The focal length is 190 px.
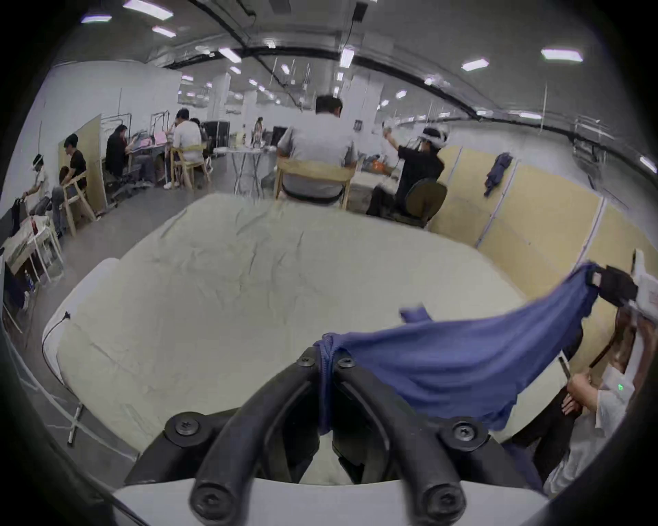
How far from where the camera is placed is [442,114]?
5.241 metres

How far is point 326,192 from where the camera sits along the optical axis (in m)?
1.218

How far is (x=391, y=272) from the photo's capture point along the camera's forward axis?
687 mm

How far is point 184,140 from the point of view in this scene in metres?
1.912

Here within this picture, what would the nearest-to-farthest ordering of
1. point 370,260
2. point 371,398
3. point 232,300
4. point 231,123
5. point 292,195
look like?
point 371,398 → point 232,300 → point 370,260 → point 292,195 → point 231,123

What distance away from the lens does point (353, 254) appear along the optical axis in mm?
732

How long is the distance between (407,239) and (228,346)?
93.7 centimetres

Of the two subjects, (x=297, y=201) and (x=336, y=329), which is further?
(x=297, y=201)

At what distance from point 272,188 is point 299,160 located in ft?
2.987

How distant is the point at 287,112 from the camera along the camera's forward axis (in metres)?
5.206

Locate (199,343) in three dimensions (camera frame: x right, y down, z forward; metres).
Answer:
(-0.270, 0.166, 0.326)

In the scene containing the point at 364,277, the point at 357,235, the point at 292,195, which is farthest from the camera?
the point at 292,195

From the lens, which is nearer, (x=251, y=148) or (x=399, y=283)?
(x=399, y=283)

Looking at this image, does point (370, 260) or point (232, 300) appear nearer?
point (232, 300)

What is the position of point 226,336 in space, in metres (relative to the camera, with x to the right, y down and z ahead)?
(-0.218, 0.155, 0.361)

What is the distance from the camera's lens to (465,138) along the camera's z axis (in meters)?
5.450

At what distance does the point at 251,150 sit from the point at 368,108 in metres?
5.686

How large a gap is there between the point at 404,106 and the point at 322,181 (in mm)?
6913

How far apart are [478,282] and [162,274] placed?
1.275 metres

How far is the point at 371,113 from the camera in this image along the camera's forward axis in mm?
4932

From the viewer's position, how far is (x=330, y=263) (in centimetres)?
65.3

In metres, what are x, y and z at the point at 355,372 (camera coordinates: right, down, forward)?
(0.012, 0.049, 0.078)

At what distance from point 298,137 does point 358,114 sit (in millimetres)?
5616
